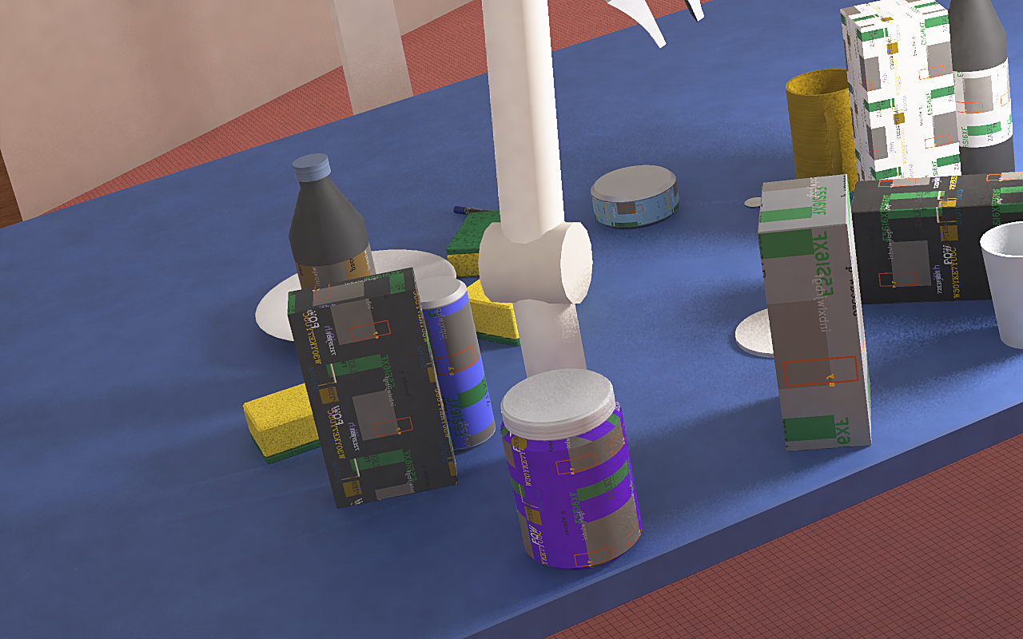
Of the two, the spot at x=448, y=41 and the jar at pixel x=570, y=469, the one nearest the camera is the jar at pixel x=570, y=469.
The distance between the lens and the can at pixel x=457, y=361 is 4.8 feet.
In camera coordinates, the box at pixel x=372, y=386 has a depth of 4.7 feet.
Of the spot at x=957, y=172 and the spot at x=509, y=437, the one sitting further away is the spot at x=957, y=172.
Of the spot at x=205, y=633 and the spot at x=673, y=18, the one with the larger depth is the spot at x=673, y=18.
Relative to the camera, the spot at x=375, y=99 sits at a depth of 11.6 feet.
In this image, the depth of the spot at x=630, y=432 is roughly 4.9 feet.
